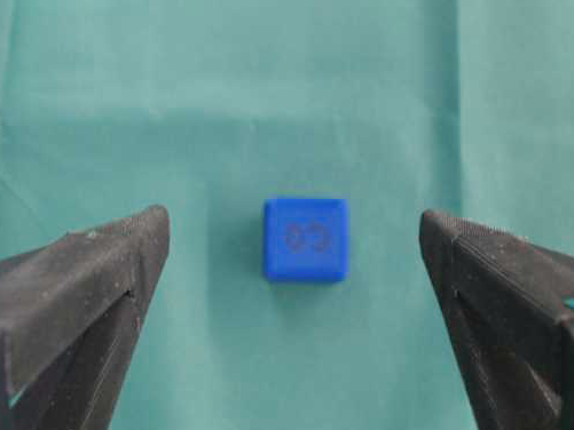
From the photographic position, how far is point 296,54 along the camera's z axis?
39.0 cm

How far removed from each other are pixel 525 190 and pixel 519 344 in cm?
28.8

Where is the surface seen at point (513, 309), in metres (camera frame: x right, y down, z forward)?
(0.035, 0.015, 0.112)

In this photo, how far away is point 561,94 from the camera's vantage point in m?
0.39

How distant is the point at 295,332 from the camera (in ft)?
1.22

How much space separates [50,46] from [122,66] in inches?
1.58

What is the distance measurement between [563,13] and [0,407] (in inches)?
15.06

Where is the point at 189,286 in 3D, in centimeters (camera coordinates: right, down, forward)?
(-5.0, 3.6, 37.3)

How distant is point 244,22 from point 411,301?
173mm

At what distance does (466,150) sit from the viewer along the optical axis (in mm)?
385

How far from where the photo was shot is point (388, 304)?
37.3 cm

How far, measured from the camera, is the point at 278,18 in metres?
0.39

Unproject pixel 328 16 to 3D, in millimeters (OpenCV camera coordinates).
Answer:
(22, -108, 393)

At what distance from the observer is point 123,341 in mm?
138

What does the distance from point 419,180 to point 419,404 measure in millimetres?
114

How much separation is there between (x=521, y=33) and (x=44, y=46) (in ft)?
0.85

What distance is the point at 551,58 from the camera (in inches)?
15.43

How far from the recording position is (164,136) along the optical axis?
383 millimetres
